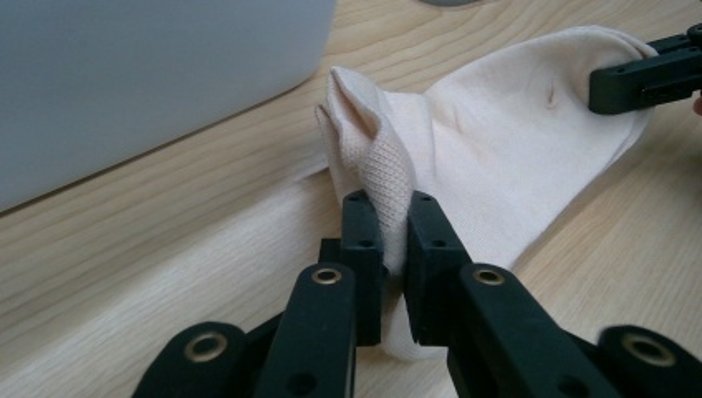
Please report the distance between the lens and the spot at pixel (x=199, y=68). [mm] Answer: 120 millimetres
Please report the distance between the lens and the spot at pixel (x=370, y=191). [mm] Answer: 97 millimetres
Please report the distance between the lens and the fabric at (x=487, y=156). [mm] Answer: 166 millimetres
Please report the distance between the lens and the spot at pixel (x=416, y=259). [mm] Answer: 82 millimetres
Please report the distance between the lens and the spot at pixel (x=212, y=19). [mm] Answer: 109 millimetres
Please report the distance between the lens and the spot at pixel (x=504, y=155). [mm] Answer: 169 millimetres
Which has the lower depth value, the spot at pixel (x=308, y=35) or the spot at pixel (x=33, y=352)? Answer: the spot at pixel (x=33, y=352)
